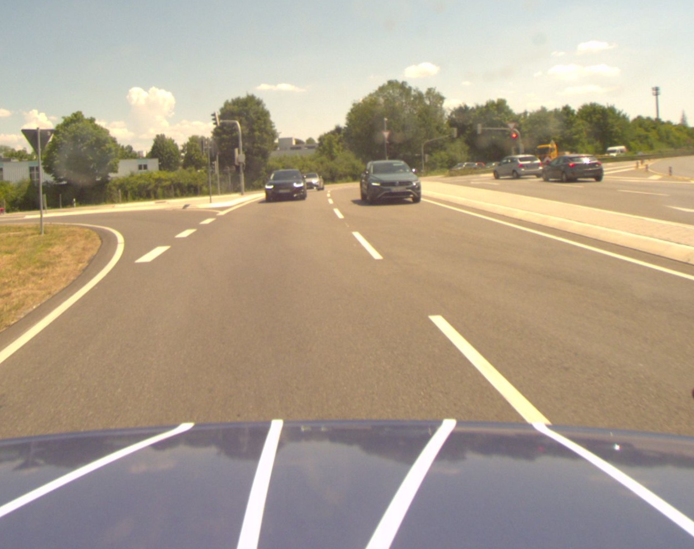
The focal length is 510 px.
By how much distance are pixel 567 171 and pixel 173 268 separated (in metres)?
24.5

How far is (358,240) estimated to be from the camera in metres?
10.8

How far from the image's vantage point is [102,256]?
946 centimetres

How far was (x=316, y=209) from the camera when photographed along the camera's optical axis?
1907cm

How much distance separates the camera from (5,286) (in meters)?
7.19

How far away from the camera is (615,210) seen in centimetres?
1595

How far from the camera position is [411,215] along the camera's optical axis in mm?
15547

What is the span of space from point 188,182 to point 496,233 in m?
57.6

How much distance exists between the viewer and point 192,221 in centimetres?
1606

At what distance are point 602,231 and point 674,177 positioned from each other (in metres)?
24.0

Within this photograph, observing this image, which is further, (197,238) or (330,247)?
(197,238)

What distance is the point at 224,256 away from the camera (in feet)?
30.3

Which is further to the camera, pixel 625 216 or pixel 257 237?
pixel 625 216

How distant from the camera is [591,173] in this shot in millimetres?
27091

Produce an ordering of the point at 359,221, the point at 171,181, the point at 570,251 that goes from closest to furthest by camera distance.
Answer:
the point at 570,251 < the point at 359,221 < the point at 171,181

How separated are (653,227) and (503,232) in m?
7.54

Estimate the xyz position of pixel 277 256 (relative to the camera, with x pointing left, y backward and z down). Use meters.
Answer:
(1.29, -9.06, -0.32)

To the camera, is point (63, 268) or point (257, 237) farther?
point (257, 237)

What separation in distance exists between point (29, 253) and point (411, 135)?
71.9 metres

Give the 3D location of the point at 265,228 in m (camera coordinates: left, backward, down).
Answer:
(2.21, -13.27, -1.20)

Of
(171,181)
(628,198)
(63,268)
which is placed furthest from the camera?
(171,181)

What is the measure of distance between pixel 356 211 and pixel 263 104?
5700 cm

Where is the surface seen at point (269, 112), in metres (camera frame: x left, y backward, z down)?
(11.21, -68.74, -22.61)
